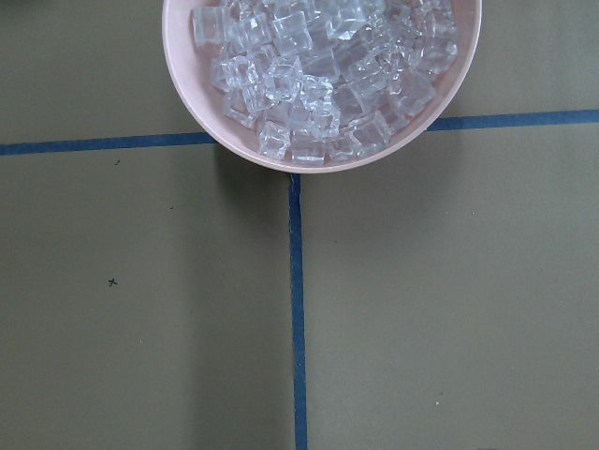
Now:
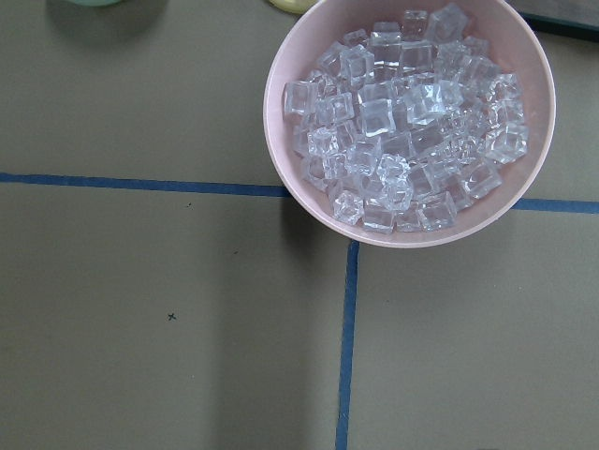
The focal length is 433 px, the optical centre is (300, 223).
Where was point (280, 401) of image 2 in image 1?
[233, 357]
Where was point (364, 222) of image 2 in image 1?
[294, 156]
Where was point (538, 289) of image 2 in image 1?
[493, 212]
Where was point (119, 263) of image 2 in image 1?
[51, 232]
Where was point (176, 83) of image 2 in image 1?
[90, 33]
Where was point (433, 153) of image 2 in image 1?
[359, 68]
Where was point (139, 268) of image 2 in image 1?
[73, 235]
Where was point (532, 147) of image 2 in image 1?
[462, 49]
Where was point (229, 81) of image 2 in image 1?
[146, 23]
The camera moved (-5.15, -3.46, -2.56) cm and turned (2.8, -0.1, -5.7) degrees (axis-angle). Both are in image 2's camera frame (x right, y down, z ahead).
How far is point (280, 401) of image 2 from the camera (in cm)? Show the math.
Same point in image 1: (233, 357)
Lens distortion: small
With the camera's turn undone = (233, 357) rotated by (-2.8, 0.1, 5.7) degrees = (218, 373)
Shift in x = 218 - 280 = -62 px
Pixels from centre = 218 - 300 = -82 px
Depth = (focal length × move right - pixels from centre × move ahead) / shift = (433 × (-5.15) - (-82) × (-2.56)) / (-62) = (-2229.95 - 209.92) / (-62) = -2439.87 / (-62) = 39.4 cm
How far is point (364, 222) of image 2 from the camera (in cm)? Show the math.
Same point in image 1: (294, 156)
Lens distortion: small
With the camera's turn undone = (294, 156) rotated by (-2.8, 0.1, 5.7) degrees = (300, 177)
Shift in x = 300 - 364 = -64 px
Pixels from centre = 300 - 300 = 0 px
Depth = (focal length × move right - pixels from centre × move ahead) / shift = (433 × (-5.15) - 0 × (-2.56)) / (-64) = (-2229.95 - 0) / (-64) = -2229.95 / (-64) = 34.8 cm
